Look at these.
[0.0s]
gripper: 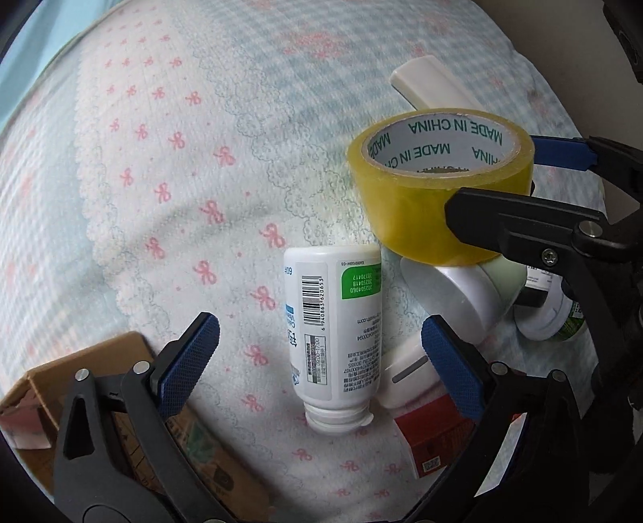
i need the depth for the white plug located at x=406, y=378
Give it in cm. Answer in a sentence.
The z-distance from the camera to the white plug located at x=406, y=378 is 13.3 centimetres.
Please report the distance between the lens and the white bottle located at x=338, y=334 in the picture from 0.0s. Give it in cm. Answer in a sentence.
From where the picture was taken, the white bottle located at x=338, y=334 in the picture from 0.0s is about 10.8 centimetres away.
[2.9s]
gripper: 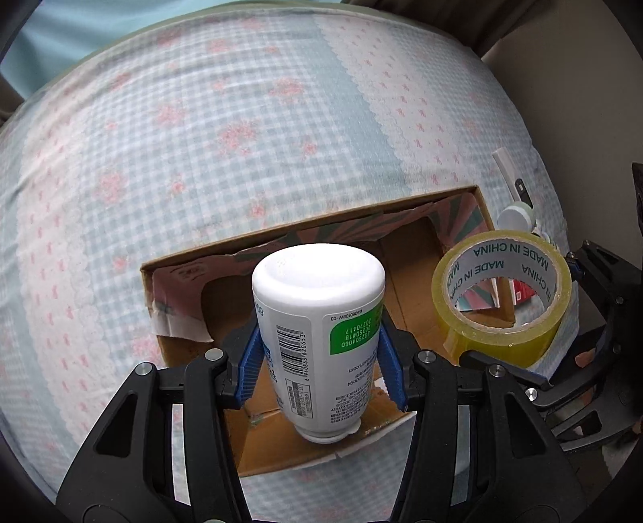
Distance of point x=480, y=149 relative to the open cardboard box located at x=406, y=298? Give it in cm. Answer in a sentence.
The distance separating the open cardboard box located at x=406, y=298 and point x=480, y=149 is roughly 33.8 centimetres.
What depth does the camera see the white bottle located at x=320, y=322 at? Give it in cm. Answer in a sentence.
In this image, the depth of the white bottle located at x=320, y=322 is roughly 7.6 centimetres.
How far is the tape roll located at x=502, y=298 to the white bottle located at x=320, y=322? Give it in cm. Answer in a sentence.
The distance separating the tape roll located at x=502, y=298 and the white bottle located at x=320, y=322 is roughly 25.1 centimetres.
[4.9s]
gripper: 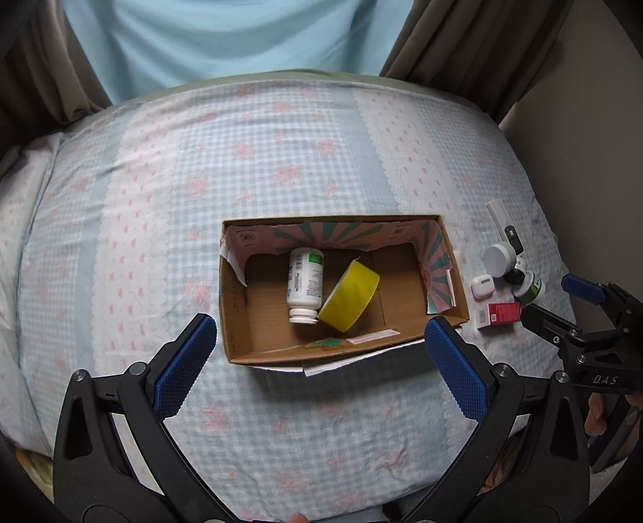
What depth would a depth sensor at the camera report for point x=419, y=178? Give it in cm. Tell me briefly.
The distance between the lens and point x=419, y=178 is 49.8 centimetres.
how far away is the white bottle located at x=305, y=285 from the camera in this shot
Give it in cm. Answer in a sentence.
The white bottle located at x=305, y=285 has a depth from the camera of 33.4 centimetres.
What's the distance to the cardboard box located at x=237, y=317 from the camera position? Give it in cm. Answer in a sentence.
In this image, the depth of the cardboard box located at x=237, y=317 is roughly 29.6 centimetres.
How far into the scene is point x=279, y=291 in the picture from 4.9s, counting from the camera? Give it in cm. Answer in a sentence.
Point x=279, y=291 in the picture from 4.9s has a depth from the camera of 36.8 centimetres.
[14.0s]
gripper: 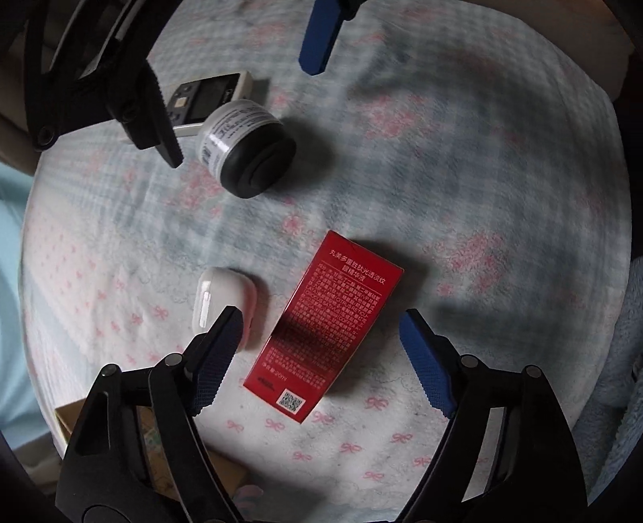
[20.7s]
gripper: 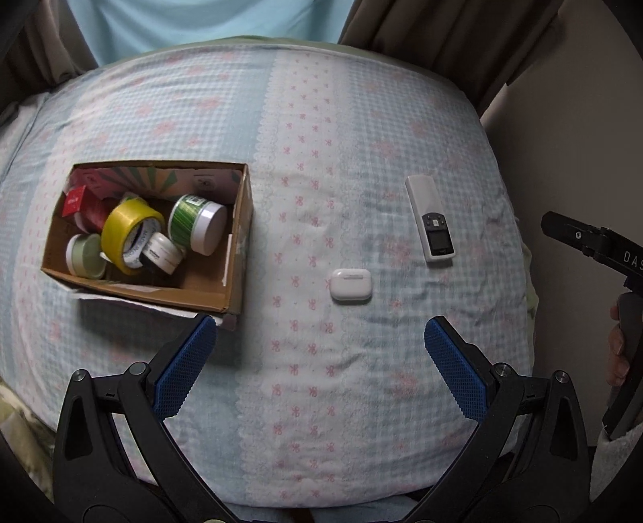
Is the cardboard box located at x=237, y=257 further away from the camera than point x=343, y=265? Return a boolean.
false
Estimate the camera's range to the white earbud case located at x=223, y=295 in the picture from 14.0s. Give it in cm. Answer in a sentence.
From the lens, the white earbud case located at x=223, y=295 in the picture from 14.0s is about 15.1 centimetres away.
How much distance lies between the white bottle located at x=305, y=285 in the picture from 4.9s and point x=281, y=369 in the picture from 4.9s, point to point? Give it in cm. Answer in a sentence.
The vector from the white bottle located at x=305, y=285 in the picture from 4.9s to point x=281, y=369 in the picture from 4.9s has a length of 12.3 centimetres.
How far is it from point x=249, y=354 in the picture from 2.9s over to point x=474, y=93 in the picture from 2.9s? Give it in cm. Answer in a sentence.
As the crow flies, point x=249, y=354 in the picture from 2.9s to point x=474, y=93 in the picture from 2.9s is 66.4 centimetres.
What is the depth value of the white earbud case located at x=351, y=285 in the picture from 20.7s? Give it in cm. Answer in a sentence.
From where the picture was taken, the white earbud case located at x=351, y=285 in the picture from 20.7s is about 33.3 centimetres away.
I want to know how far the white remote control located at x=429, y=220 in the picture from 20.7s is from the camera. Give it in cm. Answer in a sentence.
The scene depth at the white remote control located at x=429, y=220 in the picture from 20.7s is 38.4 centimetres.
